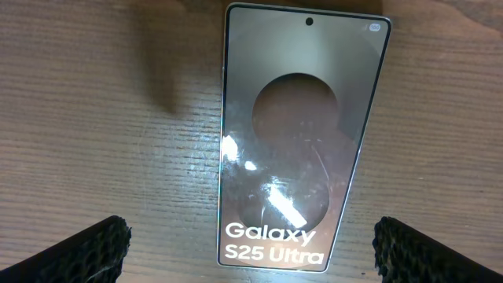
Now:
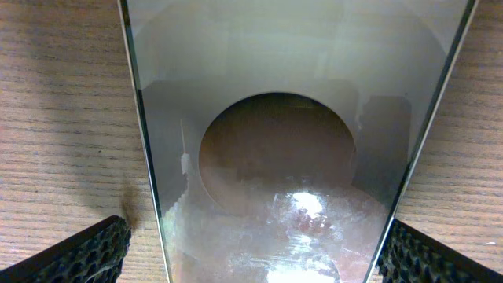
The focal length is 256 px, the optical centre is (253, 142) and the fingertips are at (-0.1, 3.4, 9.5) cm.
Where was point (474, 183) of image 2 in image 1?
[405, 135]
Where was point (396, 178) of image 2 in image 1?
[360, 124]
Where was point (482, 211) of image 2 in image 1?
[413, 155]
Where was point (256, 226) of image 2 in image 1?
[280, 157]
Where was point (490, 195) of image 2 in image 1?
[416, 144]
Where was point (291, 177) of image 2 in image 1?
[302, 122]
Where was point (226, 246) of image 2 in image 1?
[261, 171]
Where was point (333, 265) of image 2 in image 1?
[325, 186]
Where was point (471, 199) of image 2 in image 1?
[405, 147]
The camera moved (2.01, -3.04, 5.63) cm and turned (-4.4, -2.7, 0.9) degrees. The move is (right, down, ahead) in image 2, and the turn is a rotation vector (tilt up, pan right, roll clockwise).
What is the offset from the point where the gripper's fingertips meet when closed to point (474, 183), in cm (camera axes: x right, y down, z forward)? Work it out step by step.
In image 1: (405, 135)
Lens distortion: small
Without the rotation = (405, 135) rotated by (4.4, 2.7, -0.9) degrees = (422, 112)
Parallax in y = 112 - 183 = -71 px
Pixels from centre = 112 - 142 = -30 px
Depth = (focal length * move down - pixels from centre * move ahead) / parallax = (256 * (-3.04) - (-30) * 5.63) / (-71) = (-778.24 - (-168.9)) / (-71) = -609.34 / (-71) = 8.6 cm
Right of the camera = (x - centre x) * depth / focal length = (474 - 253) * 8.6 / 256 = 7.4 cm
Down from the camera = (y - centre y) * depth / focal length = (183 - 142) * 8.6 / 256 = 1.4 cm
From the fingertips = (right, down, depth) - fingertips = (7.4, 1.4, 8.6) - (-0.1, 3.4, 9.5) = (7.5, -2.0, -0.9) cm
Between the fingers? no
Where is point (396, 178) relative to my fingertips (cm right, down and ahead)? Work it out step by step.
In image 1: (360, 124)
Lens distortion: small
Without the rotation = (360, 124) rotated by (4.4, 2.7, -0.9) degrees = (375, 102)
Parallax in y = 102 - 178 = -76 px
Pixels from centre = 102 - 142 = -40 px
Depth = (focal length * move down - pixels from centre * move ahead) / parallax = (256 * (-3.04) - (-40) * 5.63) / (-76) = (-778.24 - (-225.2)) / (-76) = -553.04 / (-76) = 7.3 cm
Right of the camera = (x - centre x) * depth / focal length = (396 - 253) * 7.3 / 256 = 4.1 cm
Down from the camera = (y - centre y) * depth / focal length = (178 - 142) * 7.3 / 256 = 1.0 cm
From the fingertips = (right, down, depth) - fingertips = (4.1, 1.0, 7.3) - (-0.1, 3.4, 9.5) = (4.2, -2.4, -2.2) cm
Between the fingers? no
